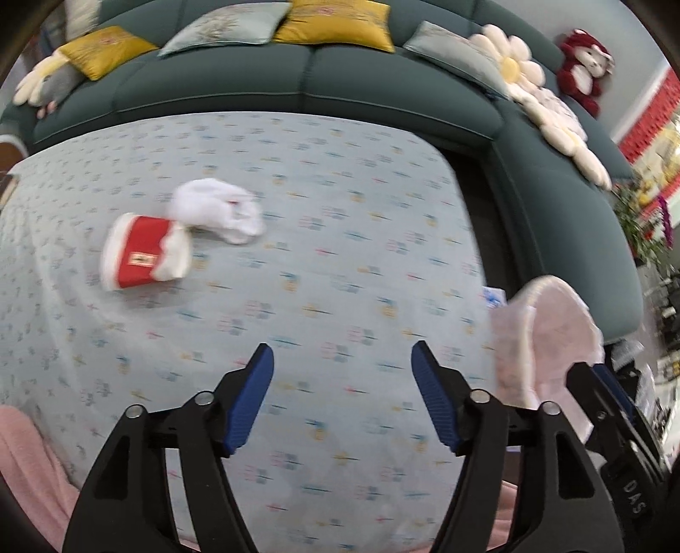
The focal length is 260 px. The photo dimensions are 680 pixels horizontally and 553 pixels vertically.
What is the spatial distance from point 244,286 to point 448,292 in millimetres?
214

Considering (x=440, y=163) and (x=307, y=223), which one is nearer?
(x=307, y=223)

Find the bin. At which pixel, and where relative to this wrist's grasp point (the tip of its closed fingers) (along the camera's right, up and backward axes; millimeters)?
[548,336], offset (381, -75, -229)

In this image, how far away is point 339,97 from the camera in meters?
0.649

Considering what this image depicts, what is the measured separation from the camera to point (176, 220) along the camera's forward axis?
221 mm

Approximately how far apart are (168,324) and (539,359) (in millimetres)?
580

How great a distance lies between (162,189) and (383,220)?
0.933 ft

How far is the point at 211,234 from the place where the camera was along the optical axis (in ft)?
0.836

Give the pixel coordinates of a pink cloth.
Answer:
[26,464]

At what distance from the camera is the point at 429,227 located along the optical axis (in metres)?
0.308

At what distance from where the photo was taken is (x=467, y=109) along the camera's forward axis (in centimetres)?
67.5

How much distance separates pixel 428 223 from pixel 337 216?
0.115 metres

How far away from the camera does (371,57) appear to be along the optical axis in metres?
0.636

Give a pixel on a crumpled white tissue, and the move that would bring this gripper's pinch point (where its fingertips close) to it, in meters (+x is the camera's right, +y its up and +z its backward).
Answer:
(221, 209), offset (-0.118, 0.102, -0.104)

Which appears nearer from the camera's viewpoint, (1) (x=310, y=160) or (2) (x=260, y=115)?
(1) (x=310, y=160)

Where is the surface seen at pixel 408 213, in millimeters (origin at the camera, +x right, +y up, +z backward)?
(83, 78, -310)

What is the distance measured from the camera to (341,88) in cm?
63.1

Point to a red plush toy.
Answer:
(582, 68)

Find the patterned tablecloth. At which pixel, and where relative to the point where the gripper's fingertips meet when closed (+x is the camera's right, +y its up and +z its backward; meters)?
(323, 264), offset (-0.017, 0.047, -0.132)

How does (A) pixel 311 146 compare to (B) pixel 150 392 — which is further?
(A) pixel 311 146

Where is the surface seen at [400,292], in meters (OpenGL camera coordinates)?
(0.061, -0.016, -0.263)

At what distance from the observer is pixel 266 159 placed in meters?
0.313
